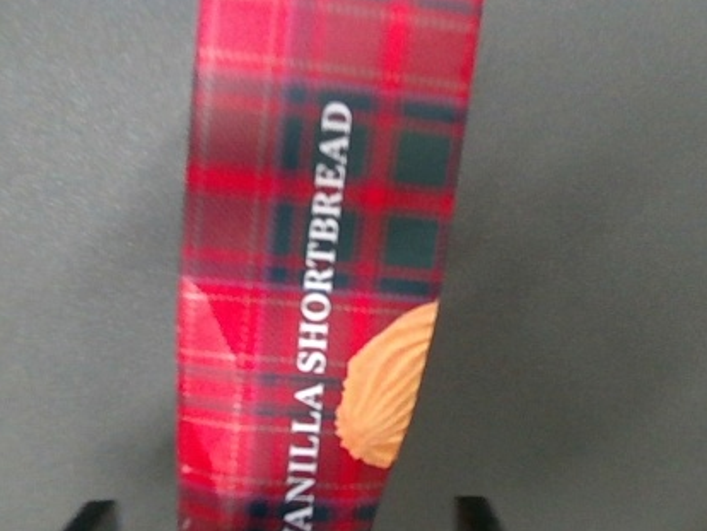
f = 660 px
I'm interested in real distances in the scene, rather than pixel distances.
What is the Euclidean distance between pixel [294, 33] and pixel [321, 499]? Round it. 3 inches
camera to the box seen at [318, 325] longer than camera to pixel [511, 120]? Nope
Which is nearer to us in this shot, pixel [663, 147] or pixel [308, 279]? Pixel [308, 279]
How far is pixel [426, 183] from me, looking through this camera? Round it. 4 inches
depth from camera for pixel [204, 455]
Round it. 4 inches
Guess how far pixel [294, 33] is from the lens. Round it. 4 inches
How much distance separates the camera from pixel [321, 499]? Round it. 4 inches
